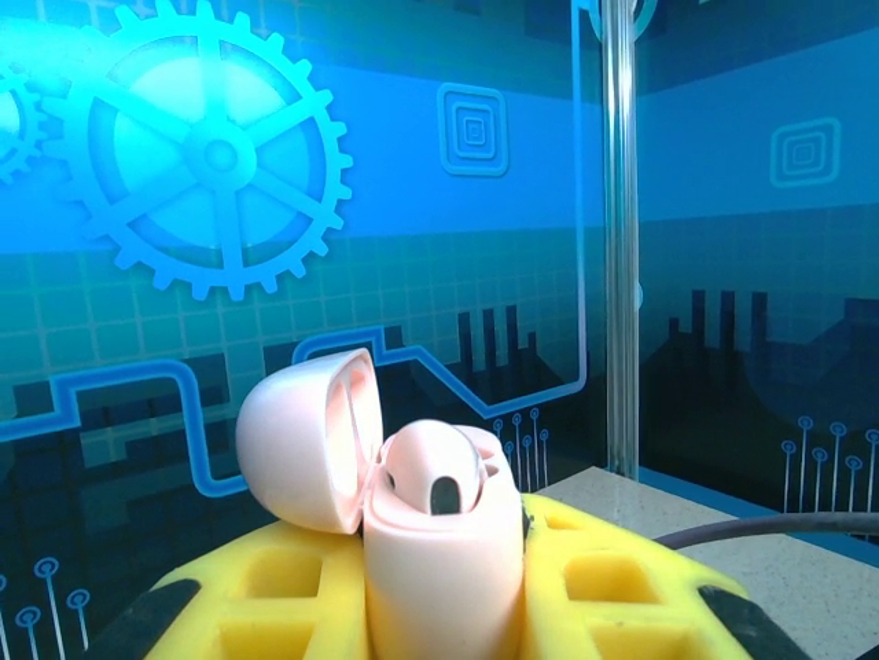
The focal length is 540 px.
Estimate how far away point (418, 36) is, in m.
0.653
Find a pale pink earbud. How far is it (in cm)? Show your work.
Location: (434, 468)
Endpoints: (386, 452), (481, 483)
Size in pixels = √((481 − 386)² + (483 − 452)²) = 100 px
Real size ≈ 1.3 cm
Distance from the camera = focal length × real size ÷ size in pixels = 540 × 1.3 ÷ 100 = 7.0 cm
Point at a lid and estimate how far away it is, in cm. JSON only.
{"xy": [309, 429], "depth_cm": 6.4}
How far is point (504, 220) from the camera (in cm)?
75.6
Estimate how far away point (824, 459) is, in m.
0.685
